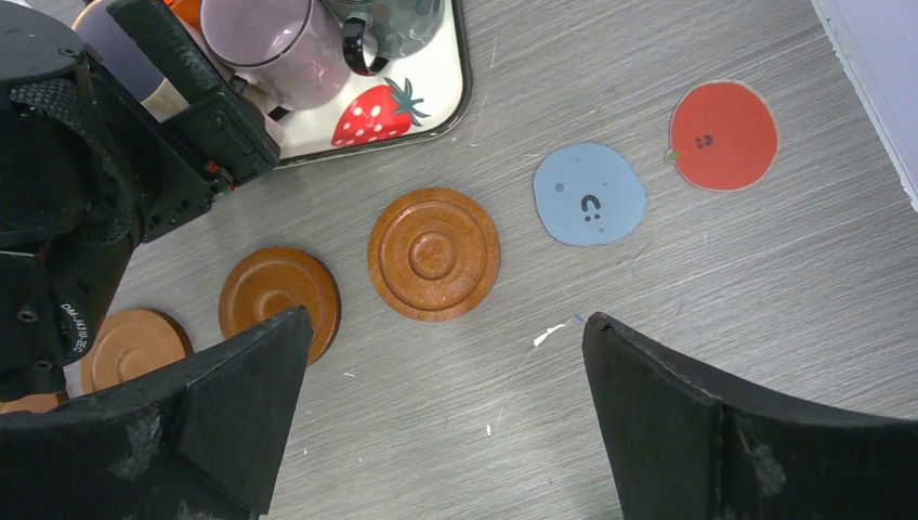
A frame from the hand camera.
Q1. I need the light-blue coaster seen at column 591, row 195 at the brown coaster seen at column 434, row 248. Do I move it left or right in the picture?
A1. left

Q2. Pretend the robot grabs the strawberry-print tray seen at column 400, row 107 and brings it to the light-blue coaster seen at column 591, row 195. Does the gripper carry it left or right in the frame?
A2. right

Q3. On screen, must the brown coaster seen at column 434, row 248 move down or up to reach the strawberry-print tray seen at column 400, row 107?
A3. up

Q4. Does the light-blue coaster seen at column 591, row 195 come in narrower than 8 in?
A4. Yes.

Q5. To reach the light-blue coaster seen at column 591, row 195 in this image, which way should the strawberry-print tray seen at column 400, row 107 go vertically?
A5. down

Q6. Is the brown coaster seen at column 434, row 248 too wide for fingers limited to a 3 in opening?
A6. Yes.

